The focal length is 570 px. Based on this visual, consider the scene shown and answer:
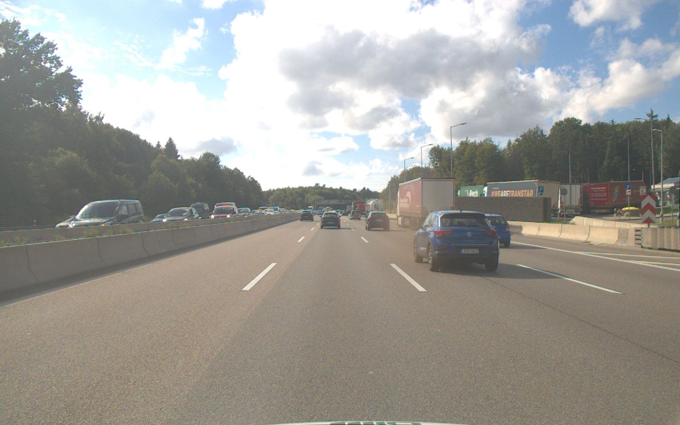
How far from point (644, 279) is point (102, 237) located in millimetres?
13603

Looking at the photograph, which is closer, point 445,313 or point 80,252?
point 445,313

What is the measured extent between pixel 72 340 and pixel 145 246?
12123 mm

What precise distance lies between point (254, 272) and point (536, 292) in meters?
6.85

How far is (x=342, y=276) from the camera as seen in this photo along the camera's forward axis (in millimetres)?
13752

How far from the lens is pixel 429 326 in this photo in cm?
774

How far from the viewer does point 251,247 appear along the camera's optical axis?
24.5 meters

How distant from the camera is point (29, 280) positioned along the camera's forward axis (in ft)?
37.0

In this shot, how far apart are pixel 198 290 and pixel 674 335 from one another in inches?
319

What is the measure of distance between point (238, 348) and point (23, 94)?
233ft

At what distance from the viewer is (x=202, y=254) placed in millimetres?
20449

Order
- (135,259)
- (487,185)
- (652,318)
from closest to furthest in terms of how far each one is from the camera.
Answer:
(652,318)
(135,259)
(487,185)

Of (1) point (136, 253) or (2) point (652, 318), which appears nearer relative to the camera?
(2) point (652, 318)

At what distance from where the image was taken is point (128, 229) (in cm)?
1769

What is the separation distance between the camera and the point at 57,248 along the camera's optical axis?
12.8 metres

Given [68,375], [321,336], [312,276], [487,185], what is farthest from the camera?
[487,185]

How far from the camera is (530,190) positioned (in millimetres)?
62460

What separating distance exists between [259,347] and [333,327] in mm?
1422

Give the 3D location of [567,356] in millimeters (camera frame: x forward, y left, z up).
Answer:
(6096, -2369, -1493)

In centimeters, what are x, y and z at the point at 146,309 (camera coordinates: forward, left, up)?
(900, 313, -150)

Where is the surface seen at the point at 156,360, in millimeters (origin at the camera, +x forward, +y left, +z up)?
(5918, 1953, -1494)

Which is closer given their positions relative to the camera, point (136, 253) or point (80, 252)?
point (80, 252)

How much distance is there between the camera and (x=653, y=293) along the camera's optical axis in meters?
10.8
